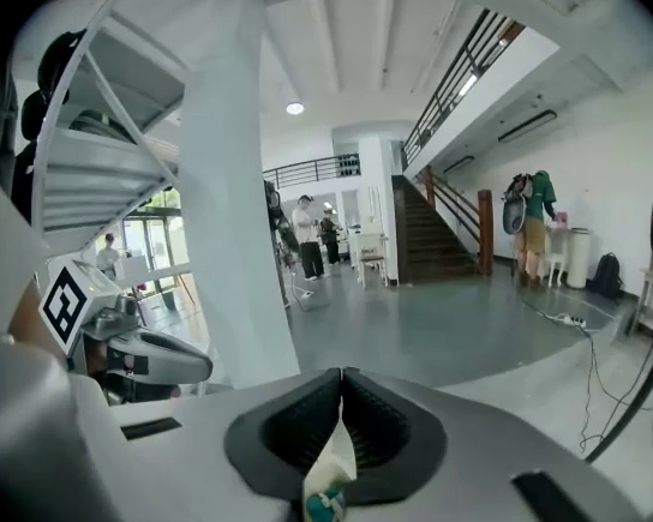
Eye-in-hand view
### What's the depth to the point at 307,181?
around 5.81 m

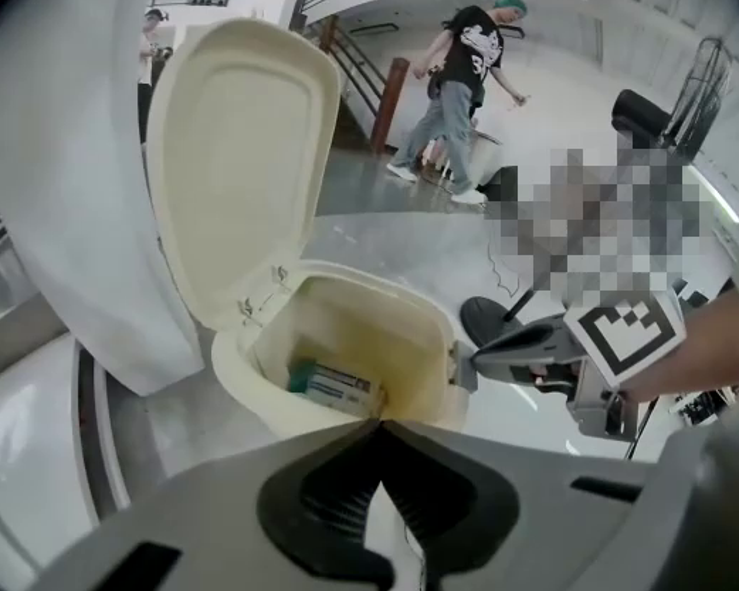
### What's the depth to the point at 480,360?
around 0.21 m

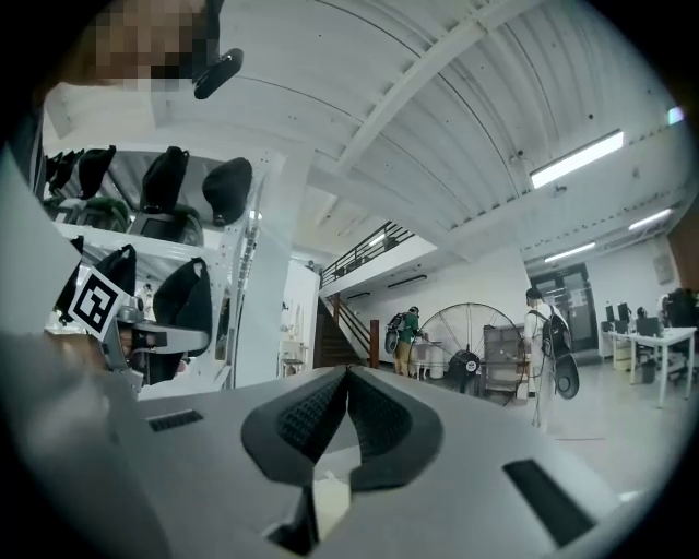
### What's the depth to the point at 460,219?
around 2.17 m

